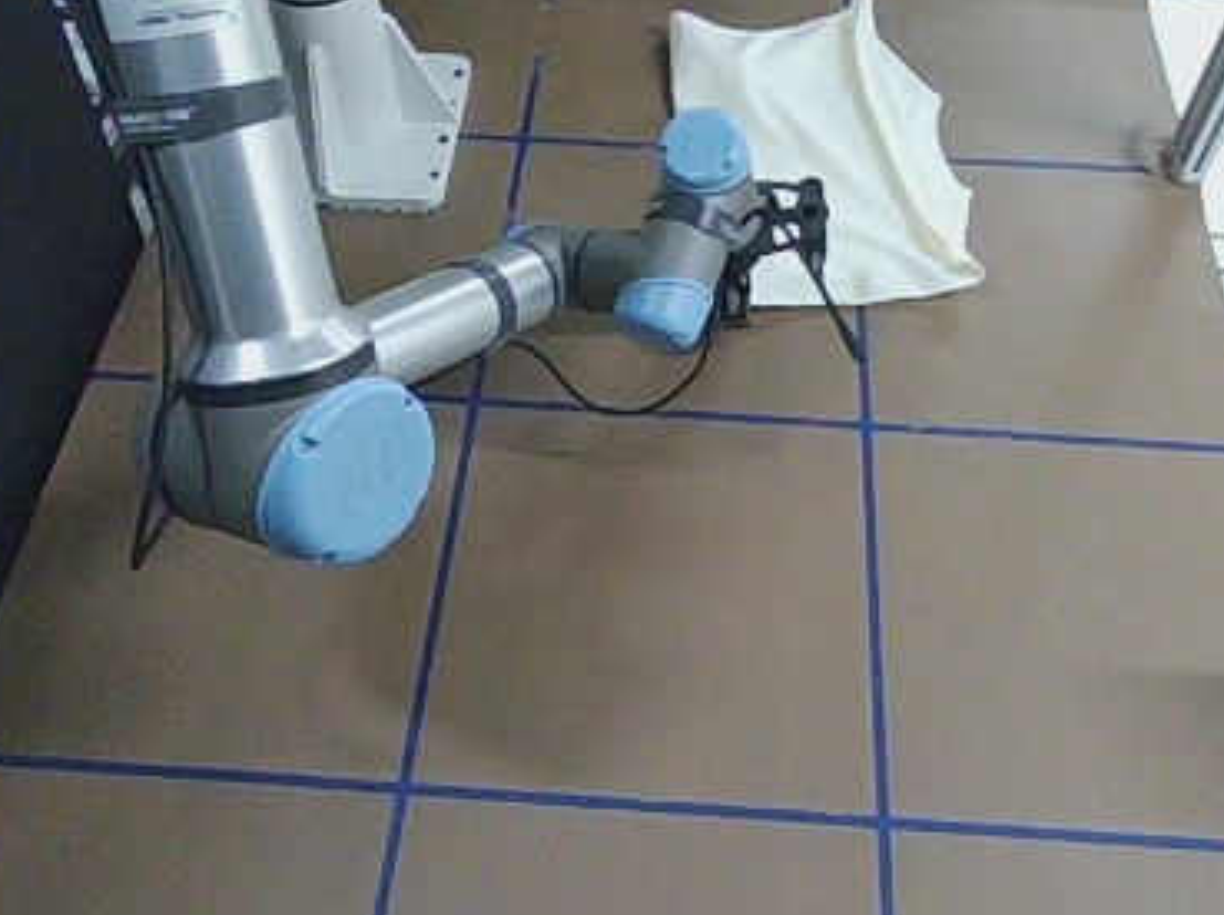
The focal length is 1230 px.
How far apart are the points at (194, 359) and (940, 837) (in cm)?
68.7
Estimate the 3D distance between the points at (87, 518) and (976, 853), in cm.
85.7
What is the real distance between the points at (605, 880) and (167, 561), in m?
0.506
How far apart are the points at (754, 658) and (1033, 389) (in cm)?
42.8
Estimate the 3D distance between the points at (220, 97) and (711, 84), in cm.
95.0
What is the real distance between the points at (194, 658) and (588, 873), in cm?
40.2
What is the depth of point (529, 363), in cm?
128.2
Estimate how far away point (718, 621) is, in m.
1.107
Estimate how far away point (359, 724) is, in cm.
105.4
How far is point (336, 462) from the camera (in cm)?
69.7
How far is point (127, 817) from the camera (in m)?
1.006
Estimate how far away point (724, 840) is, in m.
0.997
